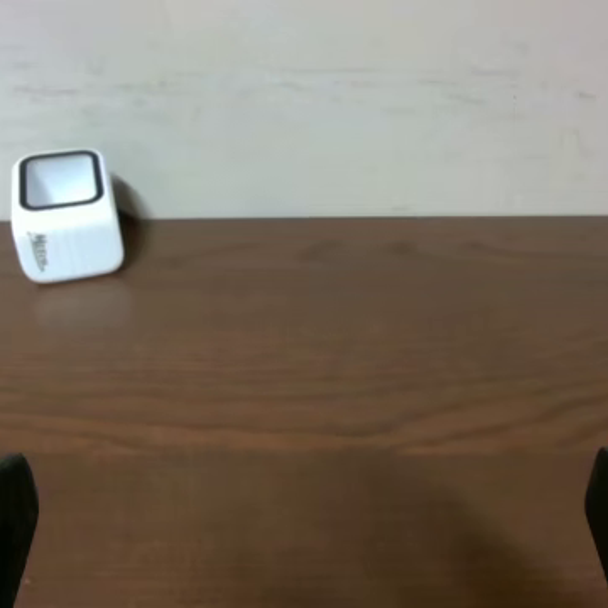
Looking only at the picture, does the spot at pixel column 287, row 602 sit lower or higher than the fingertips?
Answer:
lower
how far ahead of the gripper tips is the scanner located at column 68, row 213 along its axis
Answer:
15.4 inches
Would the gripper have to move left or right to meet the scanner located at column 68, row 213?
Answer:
left
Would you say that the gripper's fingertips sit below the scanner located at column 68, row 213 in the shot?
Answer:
yes
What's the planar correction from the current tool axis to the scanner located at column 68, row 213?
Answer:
left: 8.2 inches, down: 2.2 inches
